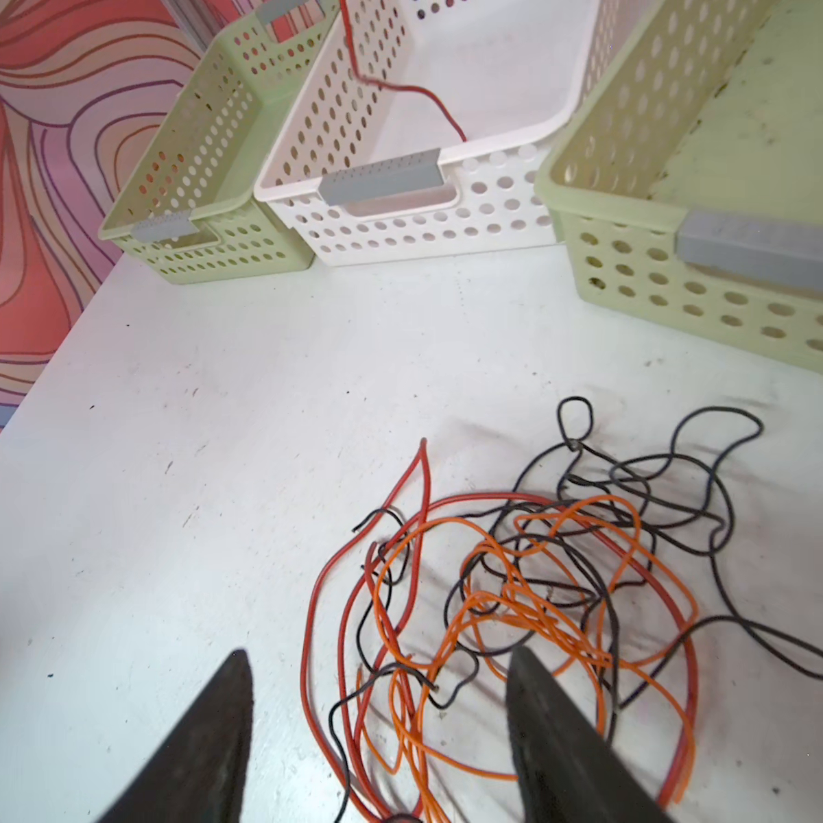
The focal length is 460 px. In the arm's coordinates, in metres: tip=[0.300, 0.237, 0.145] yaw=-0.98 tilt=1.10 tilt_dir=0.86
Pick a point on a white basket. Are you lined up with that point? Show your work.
White basket: at (514, 61)
Spot straight below the gripper: (512, 695)
Gap right in the picture ≈ 0.079 m
Gap up in the picture ≈ 0.416 m
Picture right, in the arm's axes = (cos(yaw), sin(yaw)) = (cos(-0.98), sin(-0.98)) = (0.557, -0.830)
Picture up, in the arm's axes = (-sin(yaw), cos(yaw)) = (0.830, 0.557)
Move = gap right * picture right + gap up * picture up = 0.079 * (0.557, -0.830) + 0.416 * (0.830, 0.557) = (0.389, 0.166) m
Goal = tip + move = (0.300, 0.237) + (0.389, 0.166) = (0.689, 0.403) m
Distance to move = sqrt(0.389^2 + 0.166^2) = 0.423 m
Lined up (within 0.02 m)? 0.423 >= 0.02, so no
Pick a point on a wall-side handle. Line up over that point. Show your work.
Wall-side handle: at (723, 244)
Spot straight below the gripper: (512, 695)
Gap right in the picture ≈ 0.108 m
Gap up in the picture ≈ 0.113 m
Picture right, in the arm's axes = (cos(yaw), sin(yaw)) = (cos(-0.98), sin(-0.98)) = (0.557, -0.830)
Picture up, in the arm's axes = (-sin(yaw), cos(yaw)) = (0.830, 0.557)
Move = gap right * picture right + gap up * picture up = 0.108 * (0.557, -0.830) + 0.113 * (0.830, 0.557) = (0.154, -0.027) m
Goal = tip + move = (0.300, 0.237) + (0.154, -0.027) = (0.454, 0.210) m
Distance to move = sqrt(0.154^2 + (-0.027)^2) = 0.156 m
Lined up already (within 0.02 m)? 0.156 >= 0.02, so no
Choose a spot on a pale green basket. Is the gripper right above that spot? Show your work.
Pale green basket: at (678, 132)
Spot straight below the gripper: (512, 695)
Gap right in the picture ≈ 0.143 m
Gap up in the picture ≈ 0.253 m
Picture right, in the arm's axes = (cos(yaw), sin(yaw)) = (cos(-0.98), sin(-0.98)) = (0.557, -0.830)
Picture up, in the arm's axes = (-sin(yaw), cos(yaw)) = (0.830, 0.557)
Move = gap right * picture right + gap up * picture up = 0.143 * (0.557, -0.830) + 0.253 * (0.830, 0.557) = (0.290, 0.022) m
Goal = tip + move = (0.300, 0.237) + (0.290, 0.022) = (0.590, 0.259) m
Distance to move = sqrt(0.290^2 + 0.022^2) = 0.291 m
Lined up (within 0.02 m)? 0.291 >= 0.02, so no
